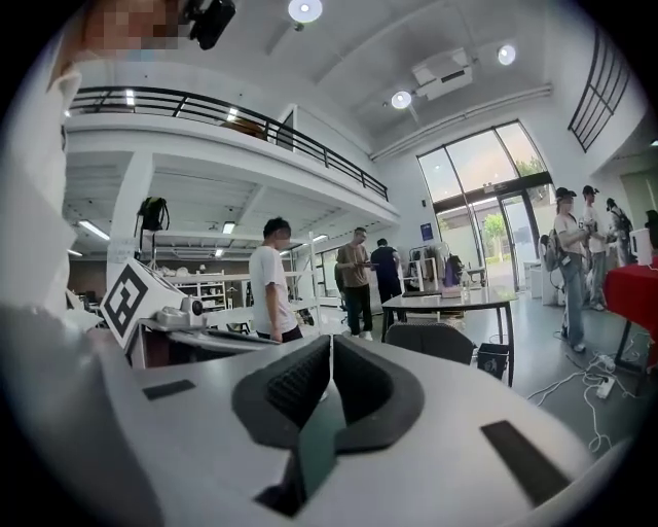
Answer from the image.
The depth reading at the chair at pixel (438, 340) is 1.8 feet.
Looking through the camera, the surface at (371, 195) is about 11.5 feet away.
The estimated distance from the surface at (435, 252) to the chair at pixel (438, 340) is 12.8 feet.
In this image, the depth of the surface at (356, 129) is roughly 14.0 feet.
